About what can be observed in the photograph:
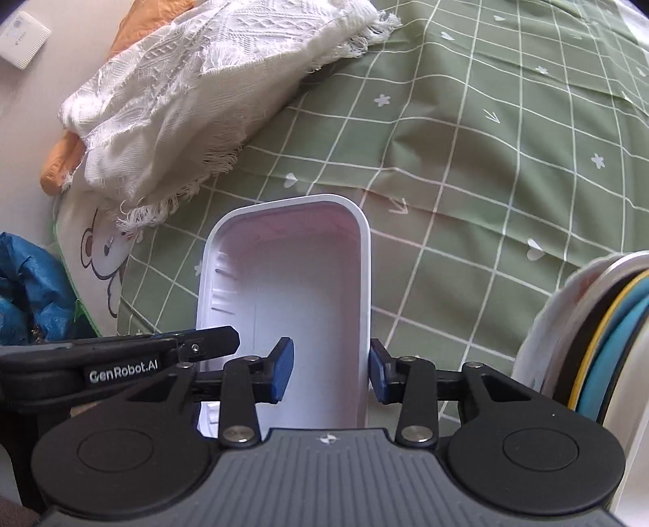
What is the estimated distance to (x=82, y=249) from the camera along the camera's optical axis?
1.253ft

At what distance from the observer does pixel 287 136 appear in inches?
10.33

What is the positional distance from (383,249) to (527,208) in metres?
0.110

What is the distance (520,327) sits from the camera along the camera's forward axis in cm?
16.5

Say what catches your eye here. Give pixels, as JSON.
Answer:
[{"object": "stacked bowls", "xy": [600, 345]}]

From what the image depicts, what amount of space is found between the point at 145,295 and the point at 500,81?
0.406 meters

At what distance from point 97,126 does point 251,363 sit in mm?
572

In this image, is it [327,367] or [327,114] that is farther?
[327,114]

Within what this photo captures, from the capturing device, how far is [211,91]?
0.668 ft

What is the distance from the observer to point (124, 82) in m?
0.366

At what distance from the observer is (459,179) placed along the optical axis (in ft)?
0.635

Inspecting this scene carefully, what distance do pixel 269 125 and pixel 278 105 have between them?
2.2 cm

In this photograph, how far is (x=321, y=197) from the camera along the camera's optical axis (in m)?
0.155

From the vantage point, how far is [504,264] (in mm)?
175

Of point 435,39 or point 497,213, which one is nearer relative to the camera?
point 497,213

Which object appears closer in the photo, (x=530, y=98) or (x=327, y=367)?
(x=327, y=367)

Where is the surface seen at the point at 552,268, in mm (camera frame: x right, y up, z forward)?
(151, 3, 164)

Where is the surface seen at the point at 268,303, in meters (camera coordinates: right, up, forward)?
(-0.034, -0.017, 0.172)
